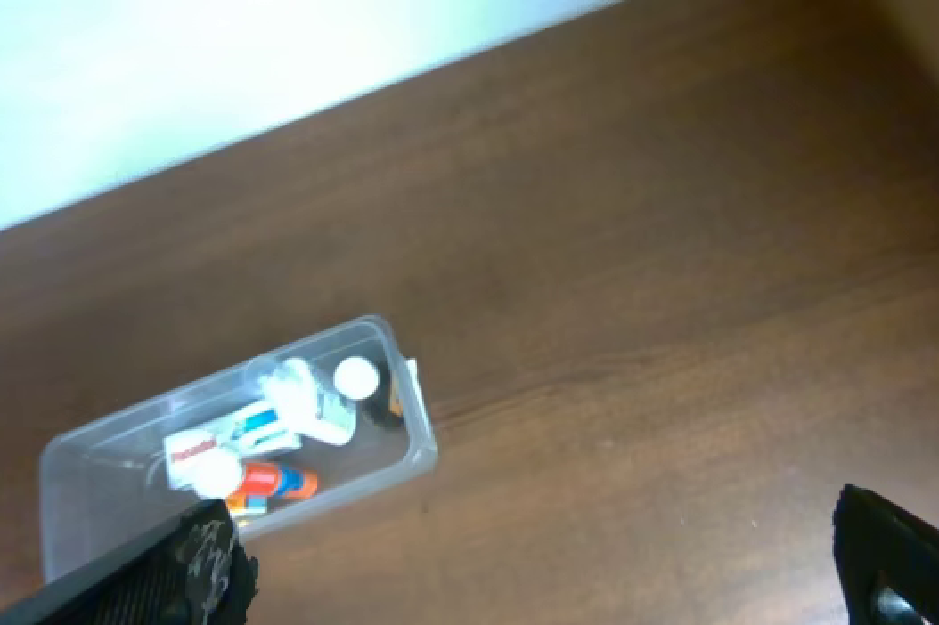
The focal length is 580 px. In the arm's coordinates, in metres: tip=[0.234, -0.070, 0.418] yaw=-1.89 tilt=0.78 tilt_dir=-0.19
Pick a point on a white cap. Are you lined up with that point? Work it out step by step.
White cap: pixel (218, 478)
Going straight down, the gripper lands at: (575, 525)
Error right in the image: about -0.251 m
Error up in the image: about 0.031 m
Image right, in the arm's axes = (cos(yaw), sin(yaw)) = (cos(-1.89), sin(-1.89)) = (-0.314, -0.949)
Image up, in the arm's axes = (-sin(yaw), cos(yaw)) = (0.949, -0.314)
Move = error right * image right + error up * image up = -0.251 * (-0.314, -0.949) + 0.031 * (0.949, -0.314) = (0.108, 0.228) m
New position = tip + move = (0.234, -0.070) + (0.108, 0.228) = (0.342, 0.158) m
Distance to move = sqrt(0.108^2 + 0.228^2) = 0.252 m
Lined up (within 0.02 m)? 0.252 >= 0.02, so no
